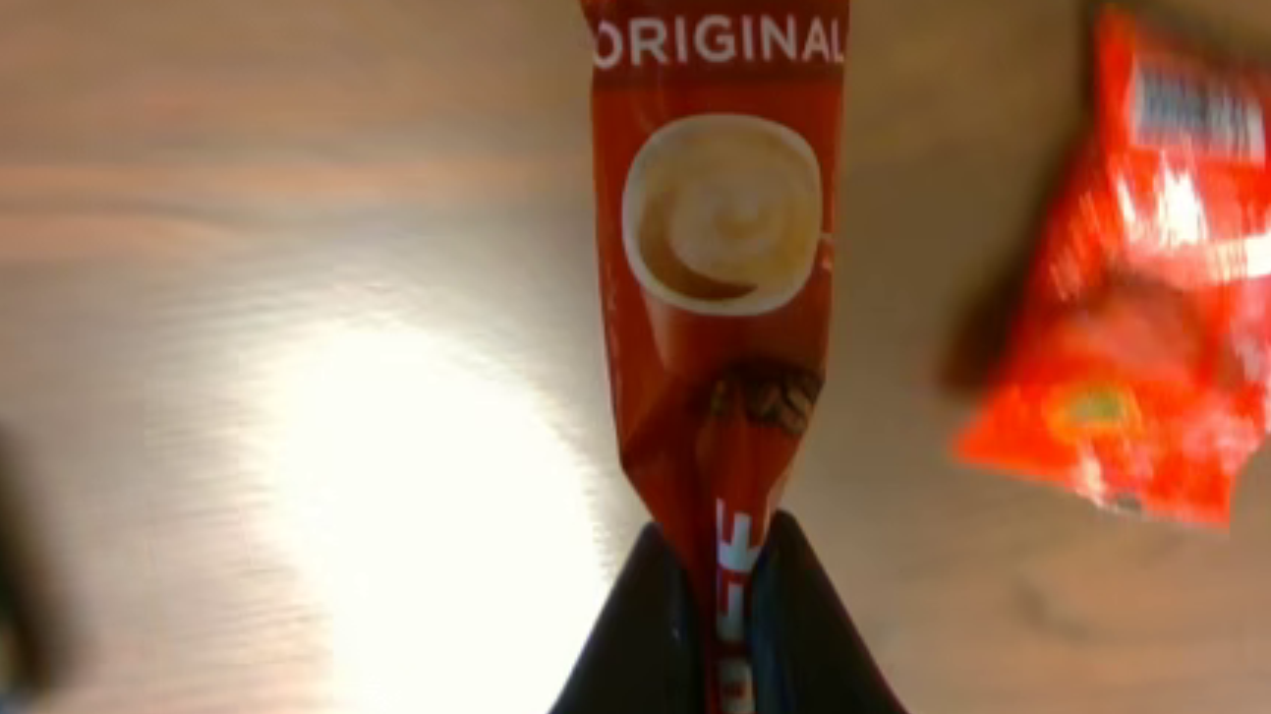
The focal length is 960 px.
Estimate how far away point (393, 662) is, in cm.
34.1
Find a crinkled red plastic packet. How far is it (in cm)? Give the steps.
Location: (1192, 234)
Opposite edges: (1099, 504), (1241, 66)
Span in the image = √((1241 - 1099)² + (504 - 66)²) = 460 px
Physical span ≈ 16.0 cm
Depth = focal length · physical span / span in the image = 960 · 16.0 / 460 = 33.4 cm
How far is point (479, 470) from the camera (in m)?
0.325
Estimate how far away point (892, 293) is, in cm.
33.2
